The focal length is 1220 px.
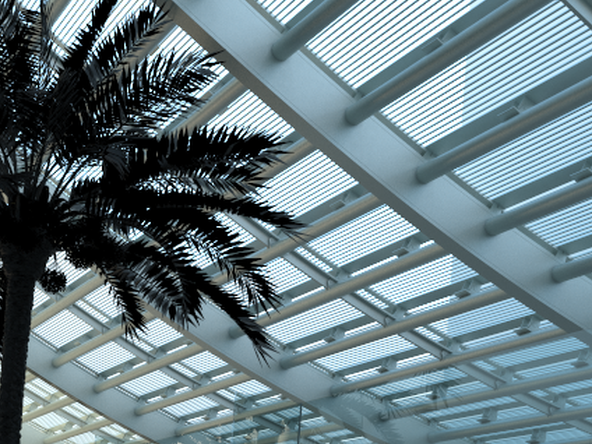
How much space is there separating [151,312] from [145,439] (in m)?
6.65

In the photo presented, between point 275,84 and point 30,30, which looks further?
point 275,84

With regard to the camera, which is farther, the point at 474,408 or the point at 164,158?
the point at 164,158

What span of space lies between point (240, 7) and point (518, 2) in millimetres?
2989

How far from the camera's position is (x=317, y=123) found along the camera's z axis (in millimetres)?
12567

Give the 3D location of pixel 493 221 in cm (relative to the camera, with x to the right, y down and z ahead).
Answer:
(201, 3, 1315)

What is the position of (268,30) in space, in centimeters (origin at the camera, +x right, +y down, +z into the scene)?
(-29, -178, 1255)

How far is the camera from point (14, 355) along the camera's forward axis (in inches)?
433

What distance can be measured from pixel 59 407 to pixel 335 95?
1463cm

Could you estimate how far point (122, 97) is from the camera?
34.9ft

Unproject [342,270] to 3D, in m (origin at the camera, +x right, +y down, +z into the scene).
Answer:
(0.60, 0.62, 16.05)

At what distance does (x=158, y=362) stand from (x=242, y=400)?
497 inches

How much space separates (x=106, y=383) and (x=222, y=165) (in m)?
11.8

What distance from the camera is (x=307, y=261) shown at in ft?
51.9

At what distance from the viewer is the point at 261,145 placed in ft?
38.4

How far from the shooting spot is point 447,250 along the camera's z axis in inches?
522

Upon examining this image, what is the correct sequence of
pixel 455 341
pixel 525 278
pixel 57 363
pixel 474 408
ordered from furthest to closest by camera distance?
1. pixel 57 363
2. pixel 455 341
3. pixel 525 278
4. pixel 474 408

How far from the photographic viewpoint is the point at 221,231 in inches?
472

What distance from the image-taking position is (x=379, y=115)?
13083mm

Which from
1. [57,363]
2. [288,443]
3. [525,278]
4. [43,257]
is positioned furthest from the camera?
[57,363]

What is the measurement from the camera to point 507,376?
655 cm

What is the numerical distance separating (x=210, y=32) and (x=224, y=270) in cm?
515
